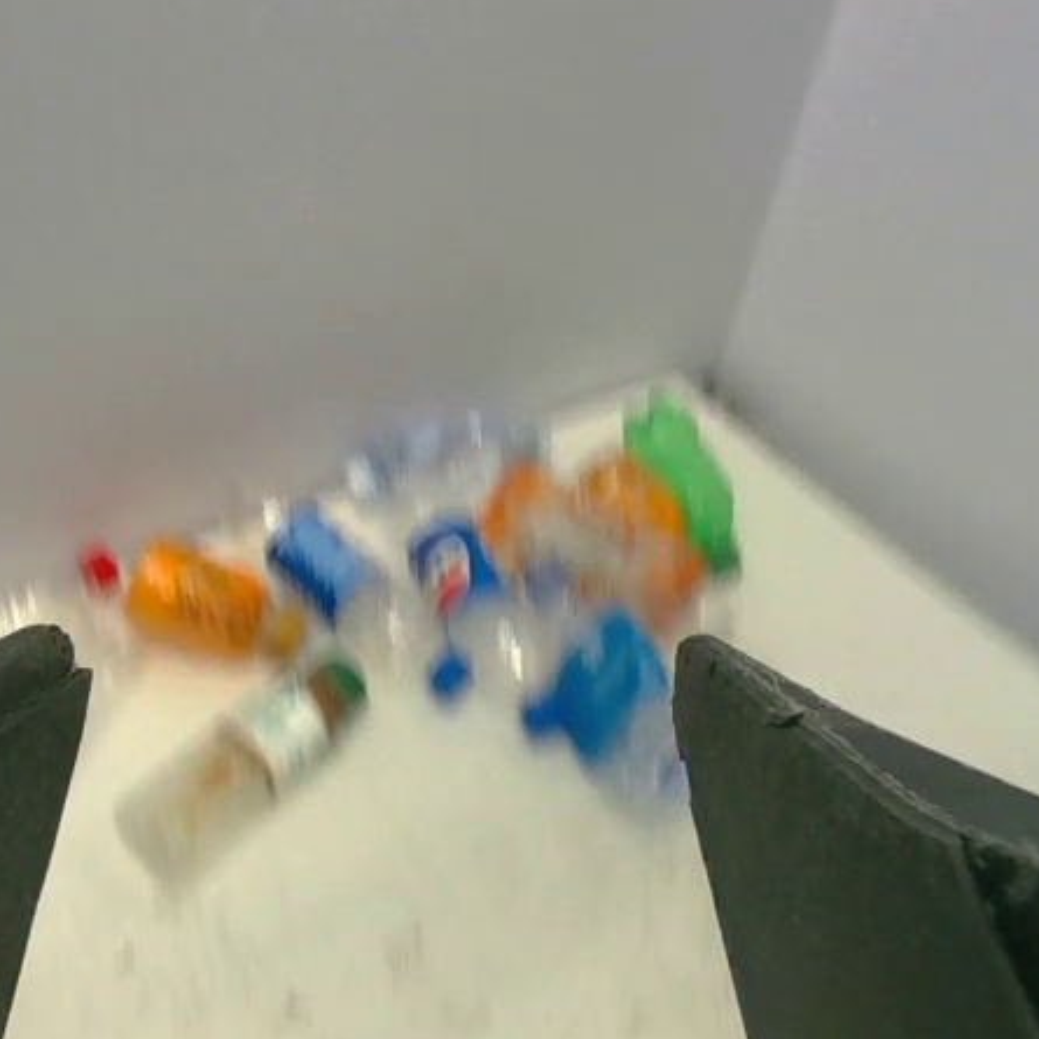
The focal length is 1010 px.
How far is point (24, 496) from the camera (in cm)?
66.1
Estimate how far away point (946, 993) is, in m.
0.07
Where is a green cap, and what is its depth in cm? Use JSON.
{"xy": [661, 430], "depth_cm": 81.1}
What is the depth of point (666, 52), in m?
0.71
